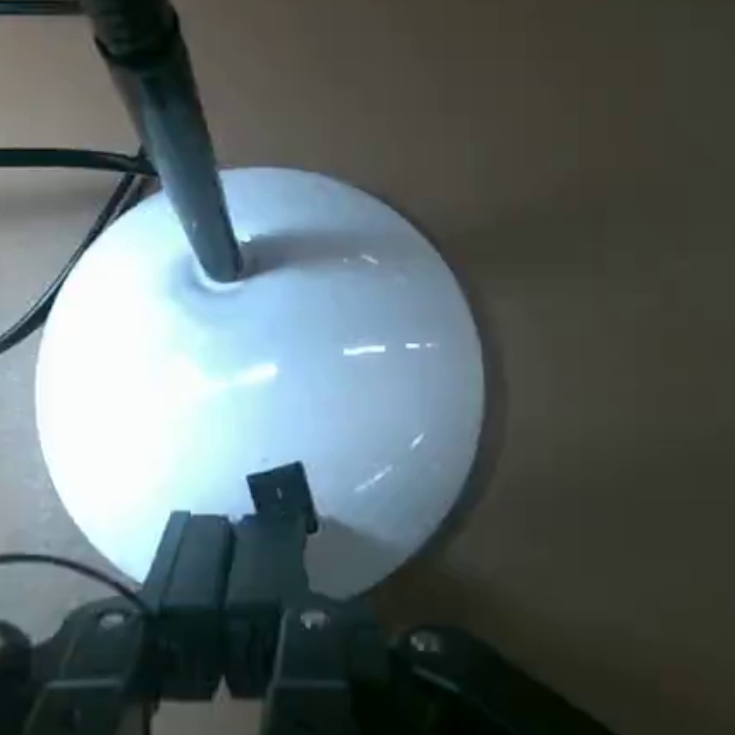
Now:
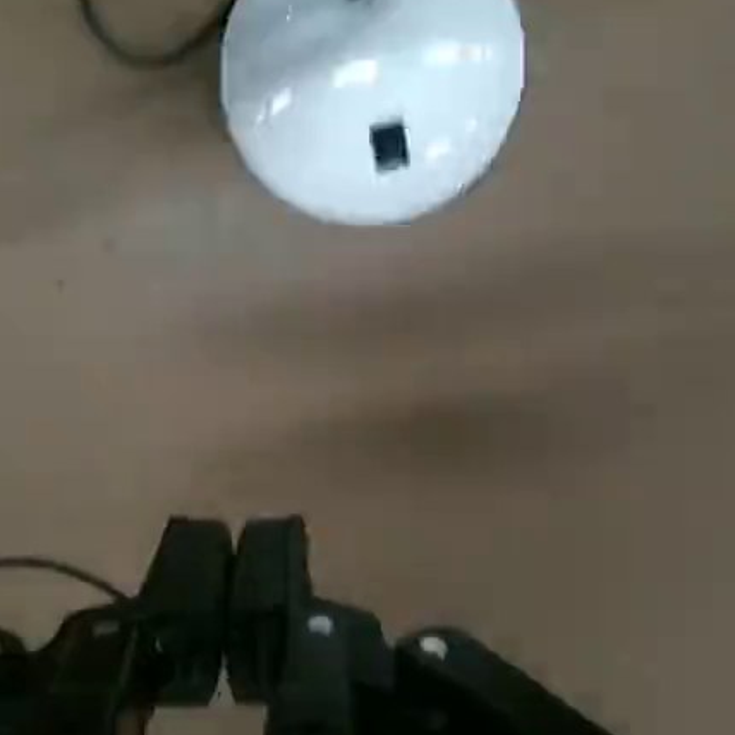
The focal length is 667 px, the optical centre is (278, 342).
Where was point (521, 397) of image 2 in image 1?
out of view
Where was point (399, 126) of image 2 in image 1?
[289, 470]
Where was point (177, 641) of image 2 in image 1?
on the gripper
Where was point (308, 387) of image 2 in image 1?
out of view
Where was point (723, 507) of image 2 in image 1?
out of view
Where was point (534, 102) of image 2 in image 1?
[494, 424]
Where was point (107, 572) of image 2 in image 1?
out of view
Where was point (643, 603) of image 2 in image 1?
out of view
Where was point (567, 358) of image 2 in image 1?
out of view
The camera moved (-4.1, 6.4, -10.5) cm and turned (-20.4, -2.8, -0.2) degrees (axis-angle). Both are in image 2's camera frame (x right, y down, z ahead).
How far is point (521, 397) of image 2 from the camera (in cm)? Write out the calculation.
Same point in image 1: out of view, so can't triangulate
Depth ≈ 33.2 cm
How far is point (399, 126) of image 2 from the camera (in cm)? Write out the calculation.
Same point in image 1: (289, 470)
Lens distortion: small
Corrected for the turn = (289, 470) rotated by (20.4, 2.8, 0.2) degrees = (322, 230)
Shift in y = 230 - 126 = 104 px
Pixels from centre = 230 - 342 = -112 px
Depth = (focal length × move down - pixels from centre × move ahead) / shift = (667 × 6.4 - (-112) × (-10.5)) / 104 = (4268.8 - 1176) / 104 = 3092.8 / 104 = 29.7 cm
